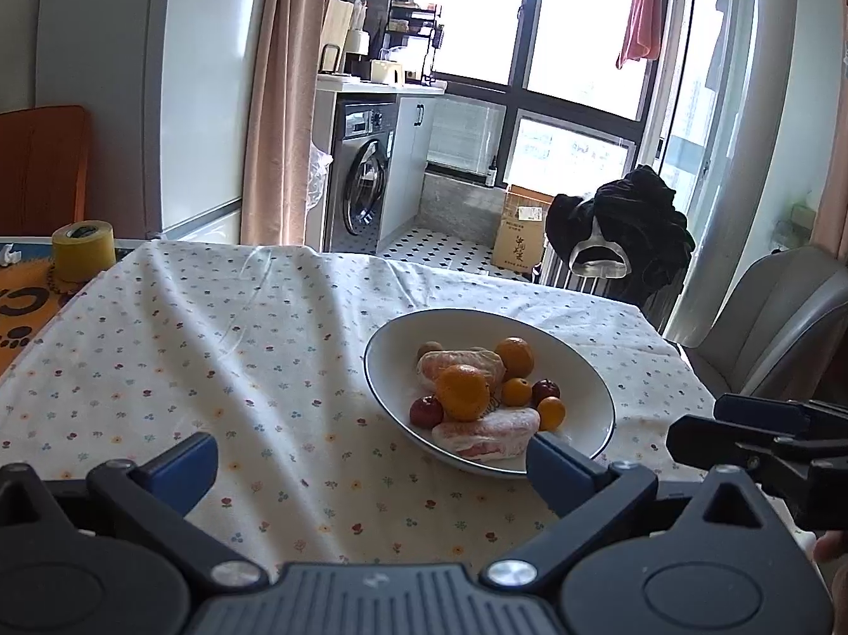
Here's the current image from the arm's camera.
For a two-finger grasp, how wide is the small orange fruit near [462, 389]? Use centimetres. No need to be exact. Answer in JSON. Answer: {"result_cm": 4}
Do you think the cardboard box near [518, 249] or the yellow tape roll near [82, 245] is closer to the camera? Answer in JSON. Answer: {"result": "yellow tape roll"}
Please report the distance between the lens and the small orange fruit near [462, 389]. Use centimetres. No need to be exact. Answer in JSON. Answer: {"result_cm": 33}
